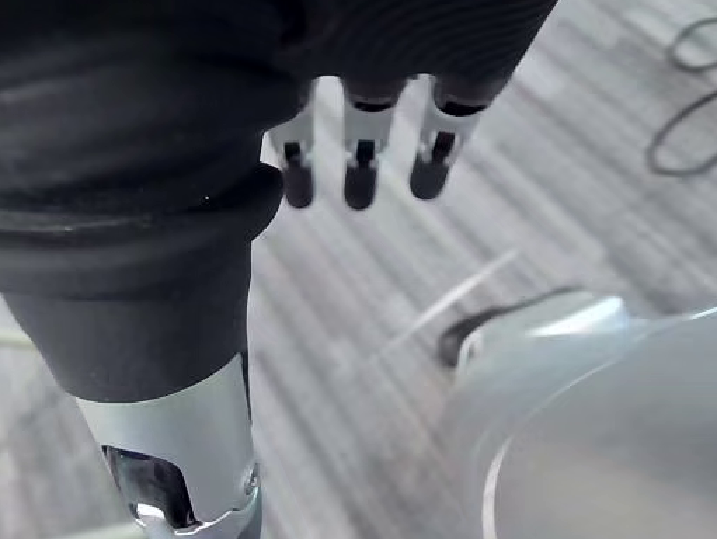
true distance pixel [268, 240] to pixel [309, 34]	27.5 inches
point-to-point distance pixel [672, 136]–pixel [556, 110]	6.0 inches
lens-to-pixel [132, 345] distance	2.4 inches
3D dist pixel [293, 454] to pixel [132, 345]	25.1 inches
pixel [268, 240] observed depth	29.3 inches
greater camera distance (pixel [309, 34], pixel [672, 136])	Pixel [672, 136]
